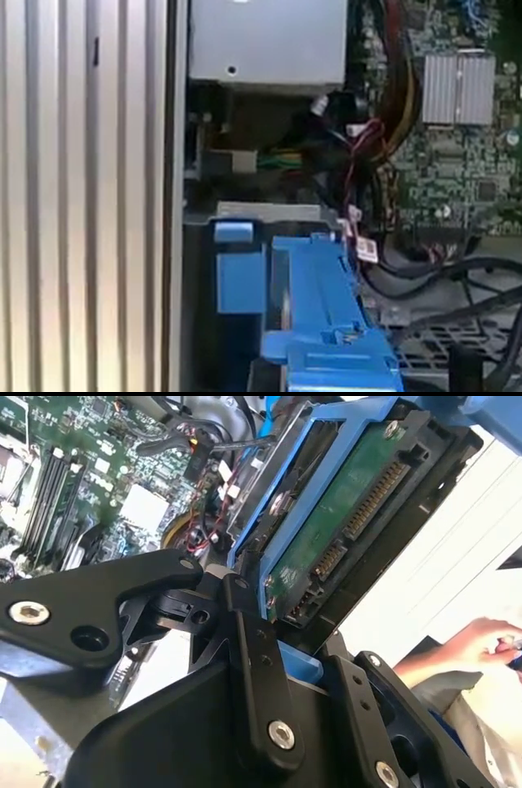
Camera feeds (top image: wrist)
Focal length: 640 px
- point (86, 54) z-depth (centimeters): 43
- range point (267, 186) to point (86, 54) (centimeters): 18
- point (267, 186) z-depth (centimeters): 33
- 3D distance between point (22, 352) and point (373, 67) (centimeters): 31
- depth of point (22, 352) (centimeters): 45
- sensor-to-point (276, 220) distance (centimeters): 28
